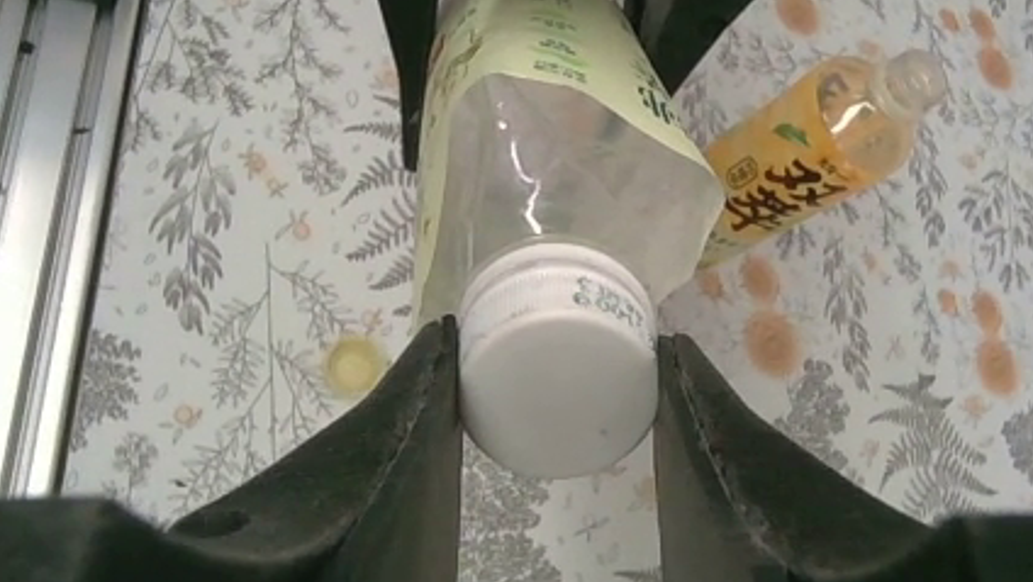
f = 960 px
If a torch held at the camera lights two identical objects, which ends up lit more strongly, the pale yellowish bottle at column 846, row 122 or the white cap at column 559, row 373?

the white cap

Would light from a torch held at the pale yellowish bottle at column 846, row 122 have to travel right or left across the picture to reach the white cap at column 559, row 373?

left

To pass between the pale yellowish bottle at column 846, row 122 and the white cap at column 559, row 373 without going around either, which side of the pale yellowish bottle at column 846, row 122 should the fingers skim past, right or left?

left

